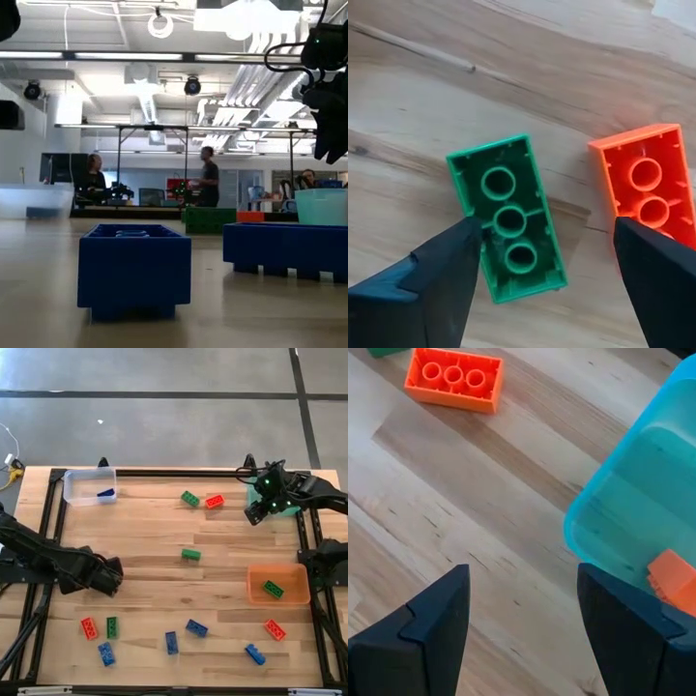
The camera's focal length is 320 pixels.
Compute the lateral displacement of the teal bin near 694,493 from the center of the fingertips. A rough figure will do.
right: 127 mm
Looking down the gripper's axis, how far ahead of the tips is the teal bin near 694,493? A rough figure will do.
116 mm
